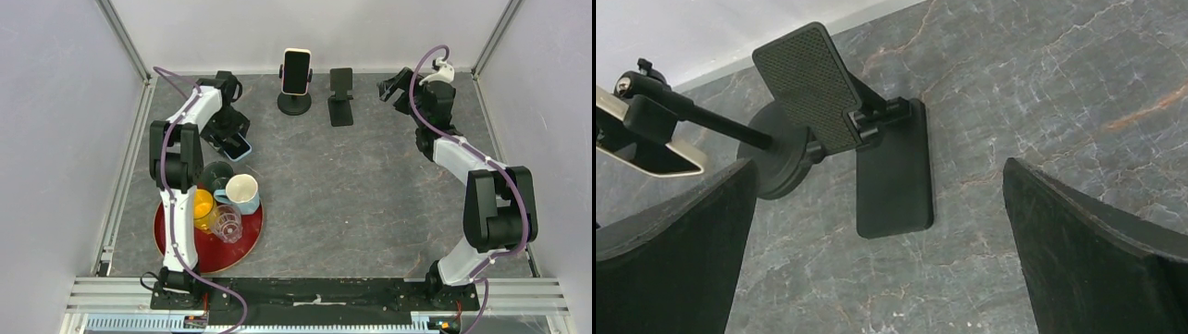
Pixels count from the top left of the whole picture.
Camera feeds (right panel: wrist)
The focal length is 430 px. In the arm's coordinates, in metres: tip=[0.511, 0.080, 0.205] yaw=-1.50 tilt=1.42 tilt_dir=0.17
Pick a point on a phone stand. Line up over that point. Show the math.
Phone stand: at (867, 142)
Going straight down, the gripper lands at: (1039, 257)
Gap right in the picture ≈ -0.086 m
Gap up in the picture ≈ 0.076 m
Picture right, in the arm's axes = (cos(yaw), sin(yaw)) = (cos(-1.50), sin(-1.50)) = (0.071, -0.997)
Picture up, in the arm's axes = (-sin(yaw), cos(yaw)) = (0.997, 0.071)
Move = gap right * picture right + gap up * picture up = -0.086 * (0.071, -0.997) + 0.076 * (0.997, 0.071) = (0.070, 0.091) m
Target = tip + move = (0.511, 0.080) + (0.070, 0.091) = (0.581, 0.171) m
Distance to move = sqrt(0.070^2 + 0.091^2) = 0.115 m
Lined up before the move (within 0.02 m)? 0.115 >= 0.02, so no
